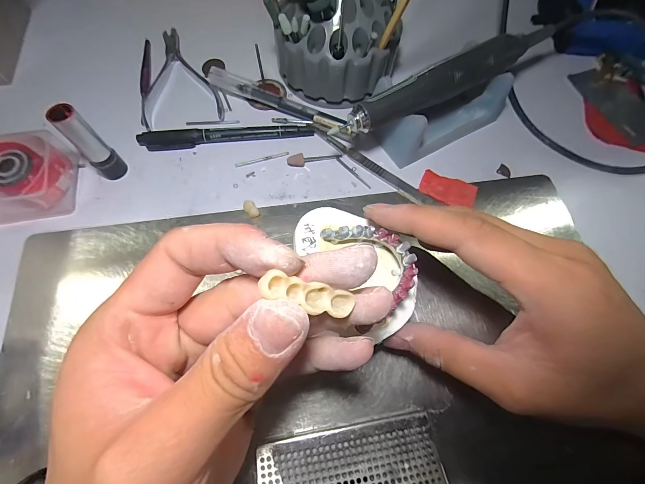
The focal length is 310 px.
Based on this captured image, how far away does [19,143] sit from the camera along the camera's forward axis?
21.4cm

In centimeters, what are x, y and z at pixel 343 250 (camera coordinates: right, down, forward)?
(0.7, 0.3, 9.9)

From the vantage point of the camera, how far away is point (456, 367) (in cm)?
15.2

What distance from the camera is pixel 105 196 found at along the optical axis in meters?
0.235

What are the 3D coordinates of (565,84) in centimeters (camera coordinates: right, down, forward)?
(23.7, -15.4, 30.1)

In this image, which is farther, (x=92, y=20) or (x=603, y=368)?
(x=92, y=20)

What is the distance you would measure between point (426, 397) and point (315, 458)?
0.242 ft

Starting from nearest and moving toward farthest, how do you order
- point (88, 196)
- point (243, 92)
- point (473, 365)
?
point (473, 365), point (88, 196), point (243, 92)

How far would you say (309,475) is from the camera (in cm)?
16.4

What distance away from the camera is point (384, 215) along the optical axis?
158 mm

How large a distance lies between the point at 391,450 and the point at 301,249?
0.121 metres

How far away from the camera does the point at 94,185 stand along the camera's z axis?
23.7 centimetres

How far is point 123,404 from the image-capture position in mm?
97

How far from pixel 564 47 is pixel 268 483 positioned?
44.8 cm

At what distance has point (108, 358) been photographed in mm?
100

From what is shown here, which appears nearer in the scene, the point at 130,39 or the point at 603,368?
the point at 603,368

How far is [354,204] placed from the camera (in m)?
0.239

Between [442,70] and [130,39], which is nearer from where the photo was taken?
[442,70]

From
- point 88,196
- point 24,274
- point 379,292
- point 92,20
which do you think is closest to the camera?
point 379,292

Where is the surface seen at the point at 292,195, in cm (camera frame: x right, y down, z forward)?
(-2.4, -3.6, 24.0)

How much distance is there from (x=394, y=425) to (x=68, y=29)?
45.9cm

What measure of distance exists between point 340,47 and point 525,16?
25.2 centimetres

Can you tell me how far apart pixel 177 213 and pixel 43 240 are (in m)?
0.094
